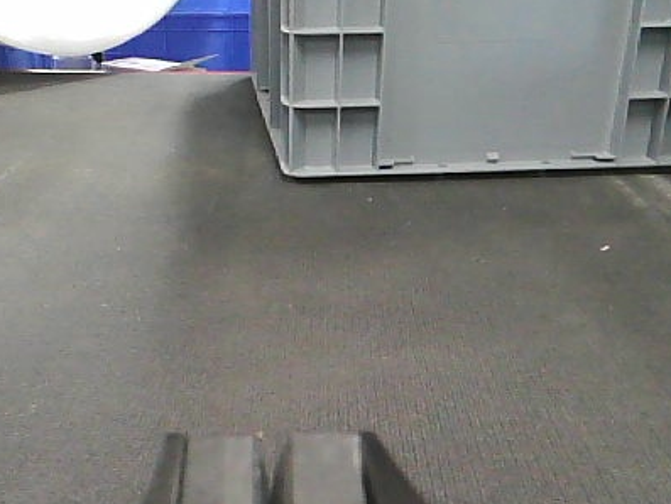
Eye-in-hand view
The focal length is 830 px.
Estimate the camera's range to the surface at [46, 493]. (in metres) Leave out the unit.
0.353
0.4 m — is the grey plastic crate near [490, 27] closer than that to the camera? Return a boolean.
false
I'd like the distance from the camera to the surface at [88, 372]. (in metres) Leave out the unit.
0.449
I want to know how far the surface at [88, 372] is from the grey plastic crate near [490, 27]. (in metres) Leave out the unit.
0.479
how far is the surface at [31, 202] from the surface at [616, 173] in real life
(in metres) Leave out the unit.
0.534
From the camera's viewpoint, is the surface at [372, 58] closer in than the surface at [36, 378]? Return a boolean.
false
Distance from the surface at [46, 493] to the surface at [85, 369]? (in metres) Leave out the unit.
0.107
